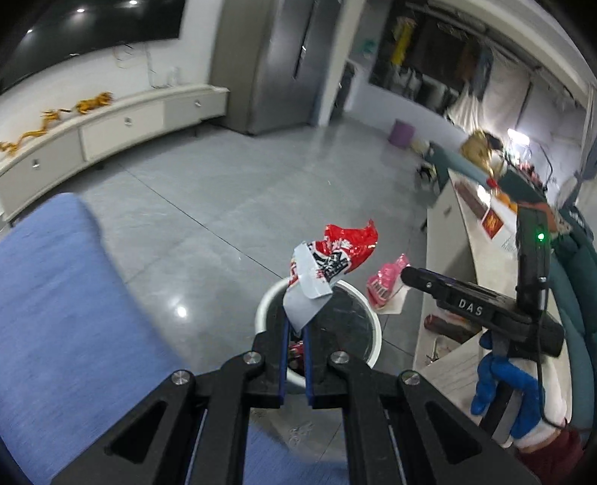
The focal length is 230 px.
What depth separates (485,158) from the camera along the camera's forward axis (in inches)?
84.01

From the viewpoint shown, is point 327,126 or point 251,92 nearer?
point 251,92

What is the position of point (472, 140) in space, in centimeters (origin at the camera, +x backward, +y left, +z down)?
(-221.0, -230.3, -137.7)

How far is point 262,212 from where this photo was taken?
1.046 m

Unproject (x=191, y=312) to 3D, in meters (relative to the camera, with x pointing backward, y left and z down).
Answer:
(-0.632, 0.329, 0.211)

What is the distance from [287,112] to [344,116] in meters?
1.894

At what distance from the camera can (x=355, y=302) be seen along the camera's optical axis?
1.583 feet

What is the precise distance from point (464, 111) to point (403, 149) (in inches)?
51.25

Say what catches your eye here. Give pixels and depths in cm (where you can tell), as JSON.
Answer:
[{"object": "blue carpet", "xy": [65, 307]}, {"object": "white counter", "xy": [450, 231], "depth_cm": 77.6}, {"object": "white round trash bin", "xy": [359, 299], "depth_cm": 48.0}, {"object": "pink packet", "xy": [386, 284], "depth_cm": 23.7}]

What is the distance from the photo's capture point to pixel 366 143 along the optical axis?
2.392 meters

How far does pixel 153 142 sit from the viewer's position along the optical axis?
139.6 cm

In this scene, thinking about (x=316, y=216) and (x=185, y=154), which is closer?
(x=316, y=216)

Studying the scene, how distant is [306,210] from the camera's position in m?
1.140

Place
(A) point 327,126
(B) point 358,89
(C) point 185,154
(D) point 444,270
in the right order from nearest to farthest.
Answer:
(D) point 444,270, (C) point 185,154, (A) point 327,126, (B) point 358,89

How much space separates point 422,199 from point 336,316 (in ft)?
5.040

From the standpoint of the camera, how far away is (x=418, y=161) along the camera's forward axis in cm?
260.6

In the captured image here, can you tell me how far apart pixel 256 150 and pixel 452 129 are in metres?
3.089

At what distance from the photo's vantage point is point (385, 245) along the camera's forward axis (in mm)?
1087
